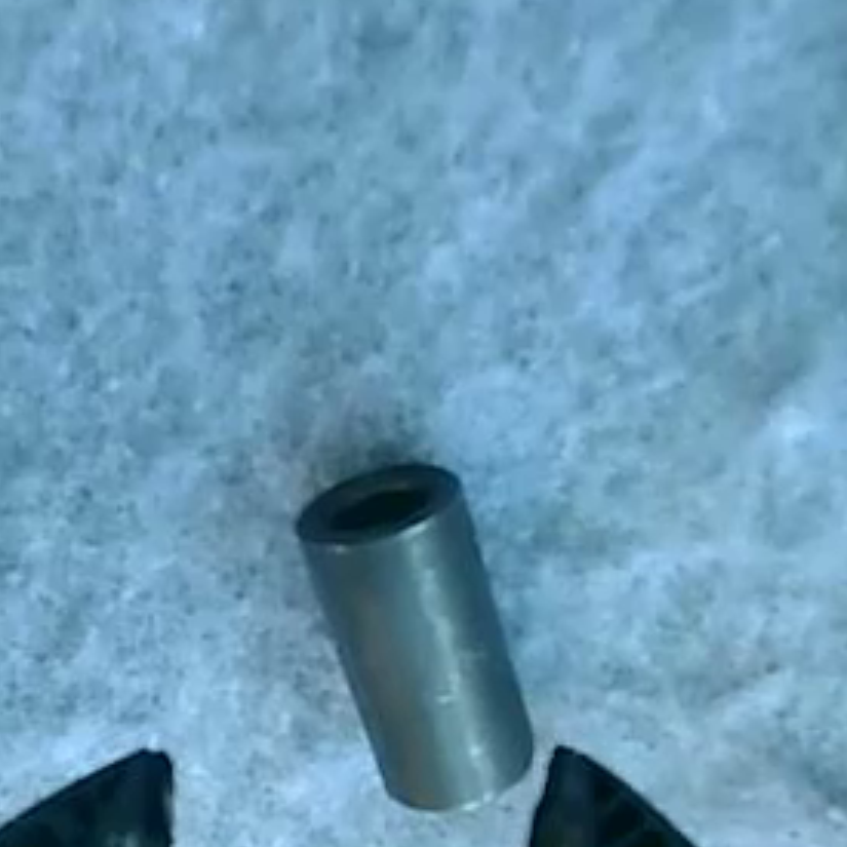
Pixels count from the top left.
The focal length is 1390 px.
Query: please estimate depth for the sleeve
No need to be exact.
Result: Maybe 6 inches.
